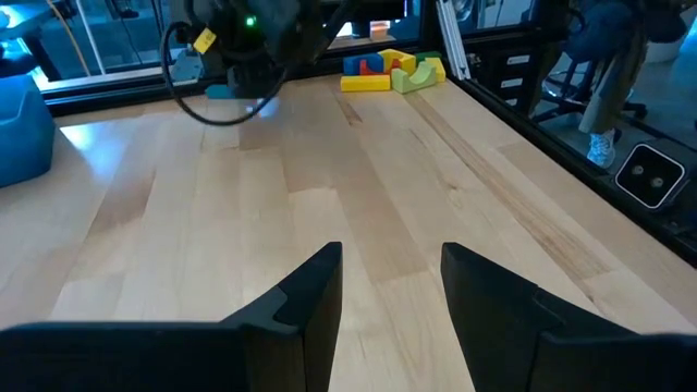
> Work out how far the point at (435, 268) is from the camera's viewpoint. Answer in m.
about 0.272 metres
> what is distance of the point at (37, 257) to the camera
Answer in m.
about 0.304 metres
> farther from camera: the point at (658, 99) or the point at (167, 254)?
the point at (658, 99)
